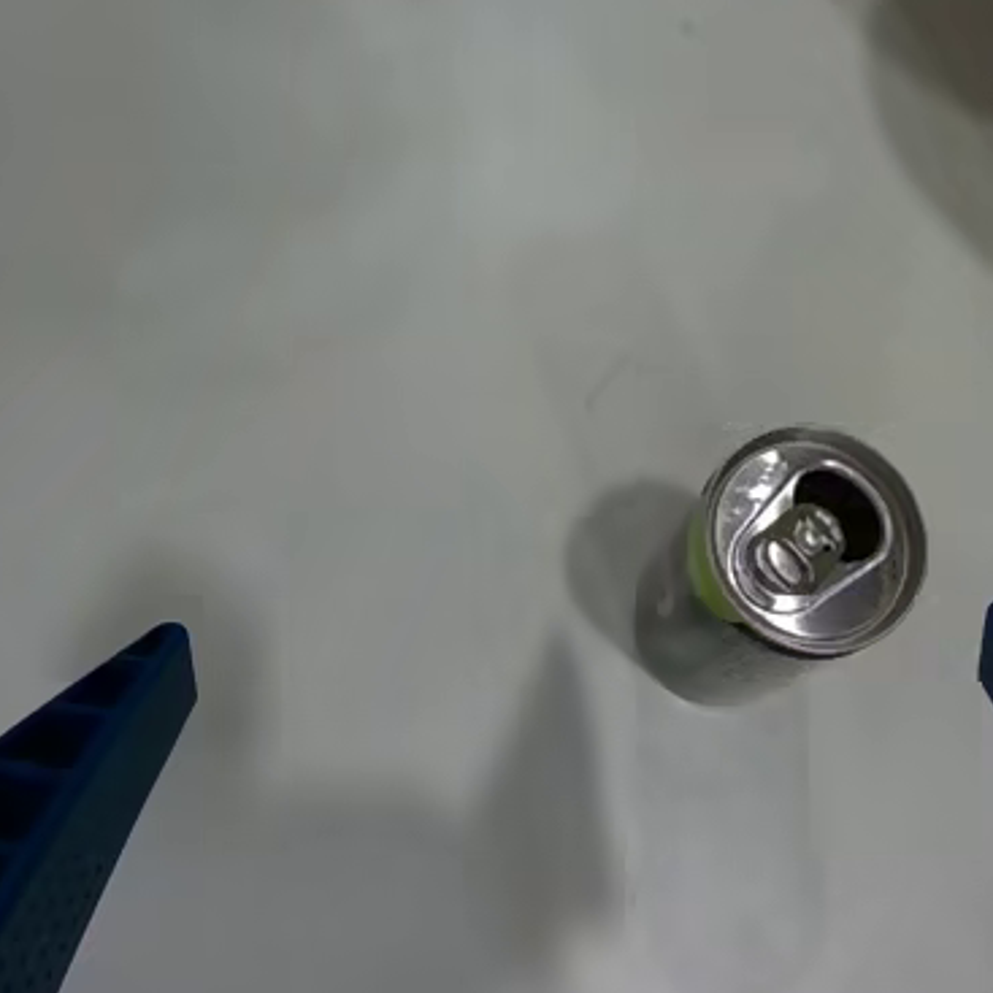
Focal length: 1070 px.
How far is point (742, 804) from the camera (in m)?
0.306
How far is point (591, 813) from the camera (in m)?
0.299
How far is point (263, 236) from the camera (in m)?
0.362
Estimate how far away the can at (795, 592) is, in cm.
23.0
